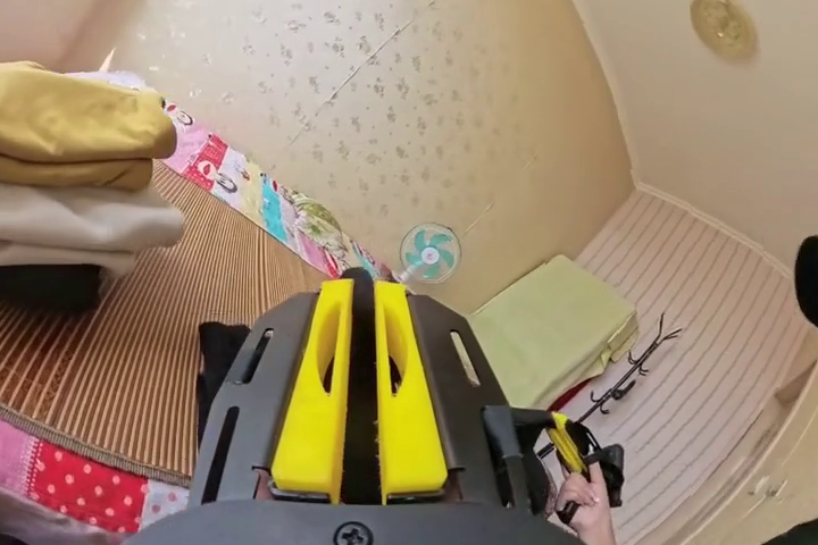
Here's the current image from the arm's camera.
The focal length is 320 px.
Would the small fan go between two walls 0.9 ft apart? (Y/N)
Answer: N
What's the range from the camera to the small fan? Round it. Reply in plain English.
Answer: In camera coordinates, the small fan has a depth of 6 ft.
